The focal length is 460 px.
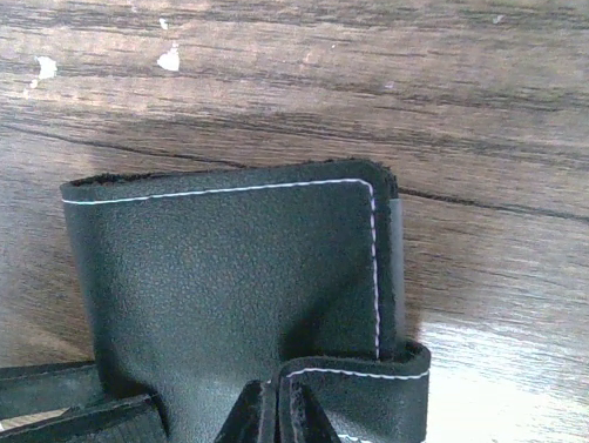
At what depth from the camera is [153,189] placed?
10.0 cm

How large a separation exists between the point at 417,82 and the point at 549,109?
0.03 meters

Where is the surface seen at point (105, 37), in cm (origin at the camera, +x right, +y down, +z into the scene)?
(-4.4, -4.3, 10.6)

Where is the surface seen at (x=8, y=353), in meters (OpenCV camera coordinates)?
(-0.090, 0.041, 0.137)

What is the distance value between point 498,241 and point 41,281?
12.1cm

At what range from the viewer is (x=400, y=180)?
102 millimetres

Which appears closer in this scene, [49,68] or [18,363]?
[49,68]

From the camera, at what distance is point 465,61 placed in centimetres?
9.4

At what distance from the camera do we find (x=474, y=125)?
0.10 metres

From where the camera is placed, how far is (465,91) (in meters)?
0.10

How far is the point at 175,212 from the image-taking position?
0.10 metres

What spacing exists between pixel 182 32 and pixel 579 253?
0.10 metres

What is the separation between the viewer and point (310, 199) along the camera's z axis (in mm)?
92

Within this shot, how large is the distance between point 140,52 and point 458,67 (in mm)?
70

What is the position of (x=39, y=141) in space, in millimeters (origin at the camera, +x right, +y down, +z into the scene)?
(-66, -21, 116)

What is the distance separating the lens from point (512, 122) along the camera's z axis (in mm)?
95

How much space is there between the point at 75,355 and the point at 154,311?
4.5 centimetres

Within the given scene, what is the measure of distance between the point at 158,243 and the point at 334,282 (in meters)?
0.04

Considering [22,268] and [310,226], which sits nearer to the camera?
[310,226]

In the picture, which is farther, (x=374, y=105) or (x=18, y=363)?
(x=18, y=363)

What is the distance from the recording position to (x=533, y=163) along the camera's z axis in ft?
0.32
